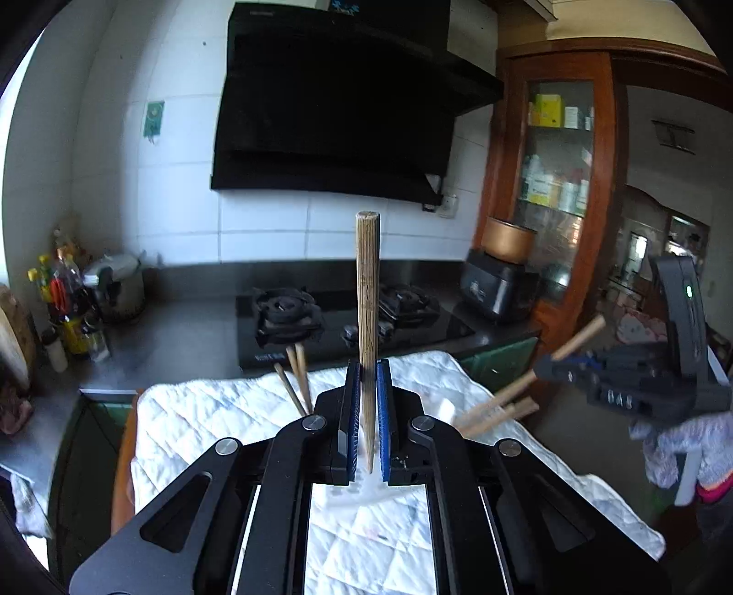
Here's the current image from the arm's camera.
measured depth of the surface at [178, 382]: 0.507 m
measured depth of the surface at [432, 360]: 0.698 m
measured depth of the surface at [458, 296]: 1.212 m
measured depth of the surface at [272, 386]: 0.534 m
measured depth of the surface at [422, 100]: 0.868 m
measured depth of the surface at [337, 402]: 0.093 m
